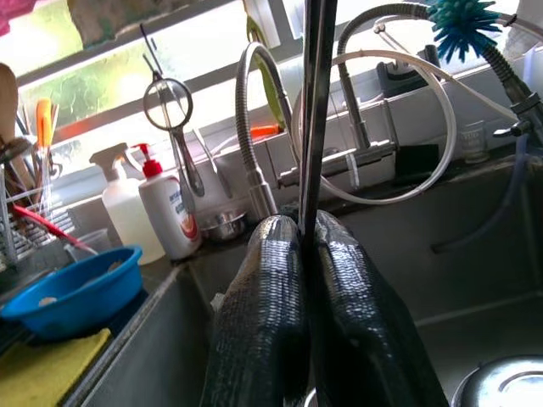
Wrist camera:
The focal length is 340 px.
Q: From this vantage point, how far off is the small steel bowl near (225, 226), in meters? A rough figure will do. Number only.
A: 0.54
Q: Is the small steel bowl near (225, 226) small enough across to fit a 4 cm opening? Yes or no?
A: No.
